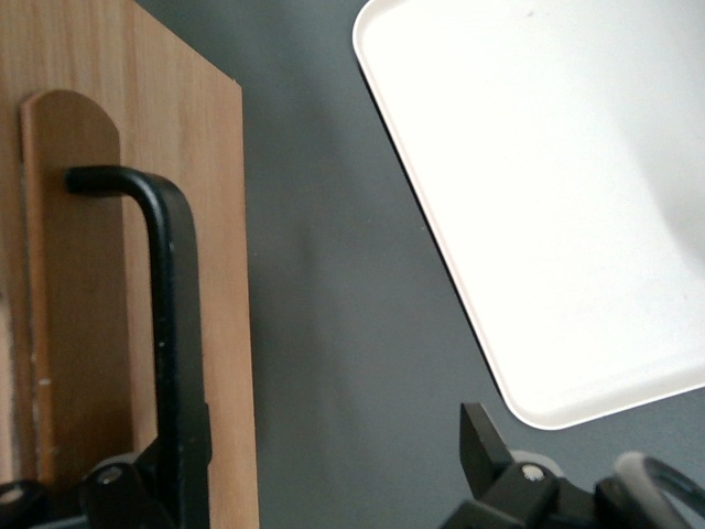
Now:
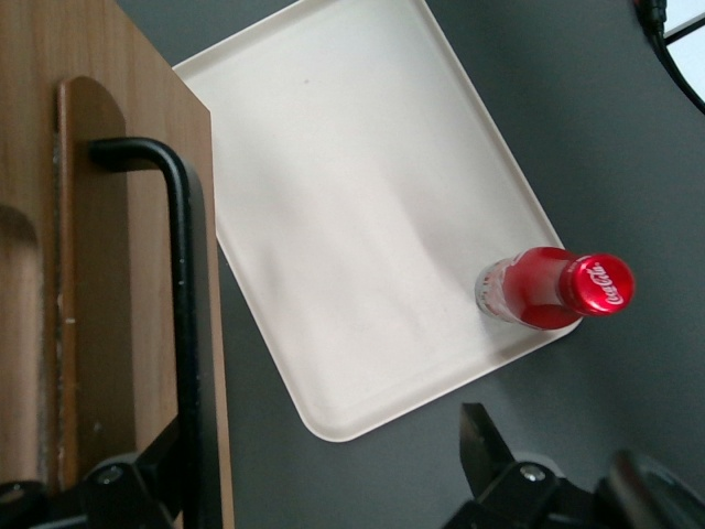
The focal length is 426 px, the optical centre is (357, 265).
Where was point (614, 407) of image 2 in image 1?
out of view
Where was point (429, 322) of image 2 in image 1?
[663, 309]
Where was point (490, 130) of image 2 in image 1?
out of view
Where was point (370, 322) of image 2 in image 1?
[590, 304]
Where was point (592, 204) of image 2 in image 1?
out of view
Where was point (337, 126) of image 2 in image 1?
[566, 71]
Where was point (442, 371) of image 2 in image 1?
[674, 366]
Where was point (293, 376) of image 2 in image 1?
[494, 356]
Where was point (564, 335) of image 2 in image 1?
out of view
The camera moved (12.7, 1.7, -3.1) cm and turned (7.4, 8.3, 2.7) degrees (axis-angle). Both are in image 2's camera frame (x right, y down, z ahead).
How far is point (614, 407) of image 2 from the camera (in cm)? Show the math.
Same point in image 1: out of view, so can't triangulate
Estimated depth: about 36.4 cm
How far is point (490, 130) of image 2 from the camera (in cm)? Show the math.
Same point in image 1: out of view, so can't triangulate
Estimated depth: about 38.6 cm
